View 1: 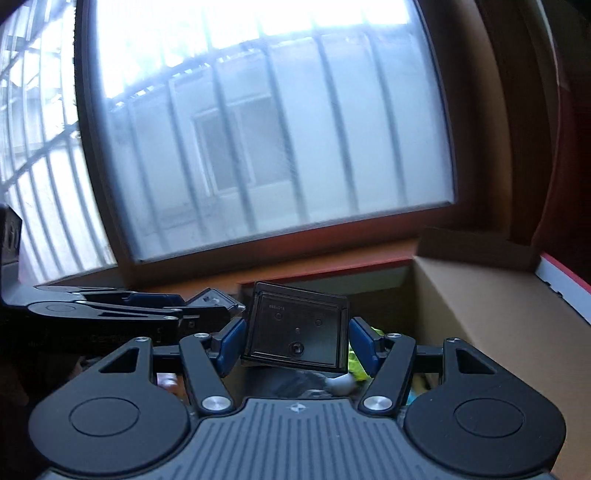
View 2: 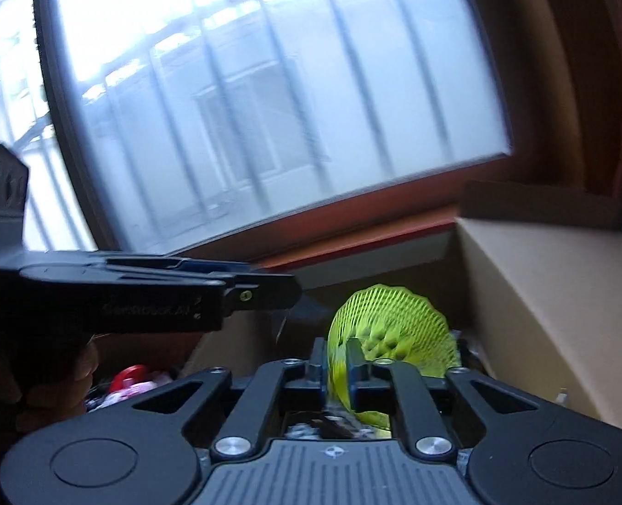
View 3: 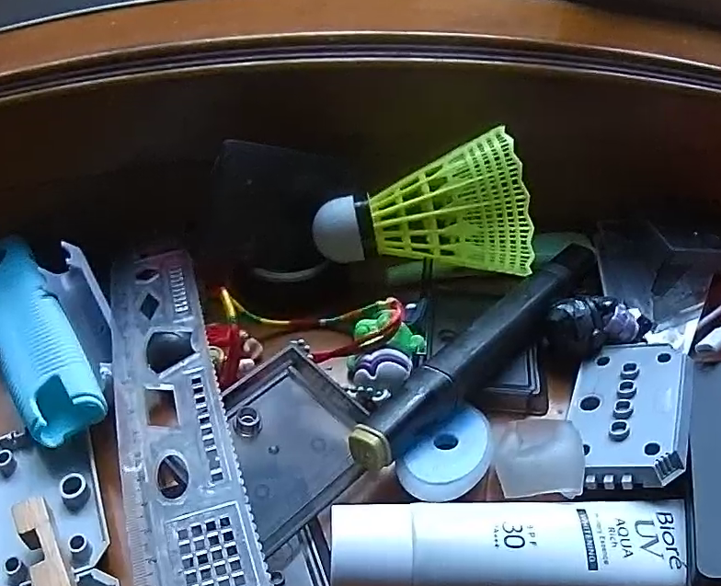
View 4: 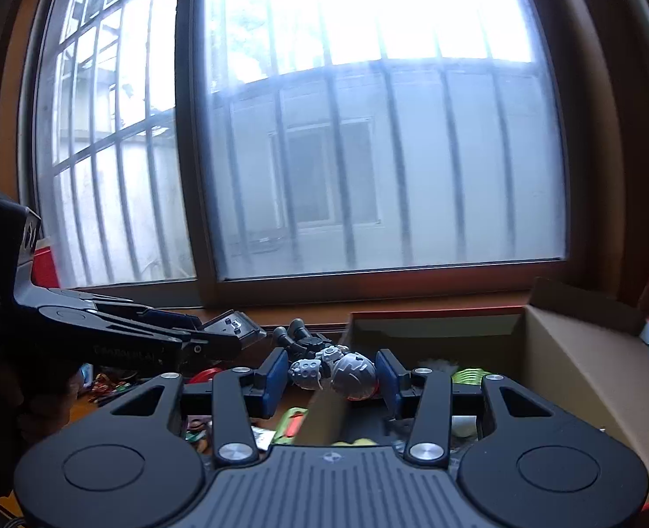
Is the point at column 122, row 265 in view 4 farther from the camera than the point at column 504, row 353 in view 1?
yes
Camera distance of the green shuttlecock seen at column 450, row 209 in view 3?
0.261 m
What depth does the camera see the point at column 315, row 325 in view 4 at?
0.473 m
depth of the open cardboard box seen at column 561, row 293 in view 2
0.167 m
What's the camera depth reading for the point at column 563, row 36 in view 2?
0.260 m
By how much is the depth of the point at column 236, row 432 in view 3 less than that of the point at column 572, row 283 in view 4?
0.254 m
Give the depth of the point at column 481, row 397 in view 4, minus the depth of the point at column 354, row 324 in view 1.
-0.042 m
